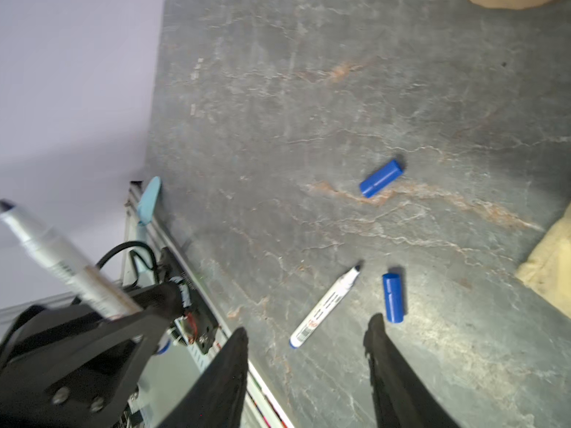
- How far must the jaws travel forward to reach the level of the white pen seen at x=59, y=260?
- The gripper's remaining advance to be level with the white pen seen at x=59, y=260 is 3.4 cm.
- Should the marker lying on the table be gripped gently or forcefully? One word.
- Gently
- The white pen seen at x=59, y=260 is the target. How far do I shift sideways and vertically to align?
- For a straight-on approach to the white pen seen at x=59, y=260, shift the end effector 11.9 cm to the left and 1.0 cm up.
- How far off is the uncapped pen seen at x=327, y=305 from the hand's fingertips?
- The uncapped pen seen at x=327, y=305 lies roughly 14.5 cm from the fingertips.
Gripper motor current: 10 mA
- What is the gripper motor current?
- 10 mA
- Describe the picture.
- A tilted view from a robot's gripper shows a grey, marbled tabletop with an uncapped white marker and blue caps on it, and another marker at the left edge.
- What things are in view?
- There are white markers, blue caps, black gripper fingers, a cable and some beige items on a grey stone-look surface.
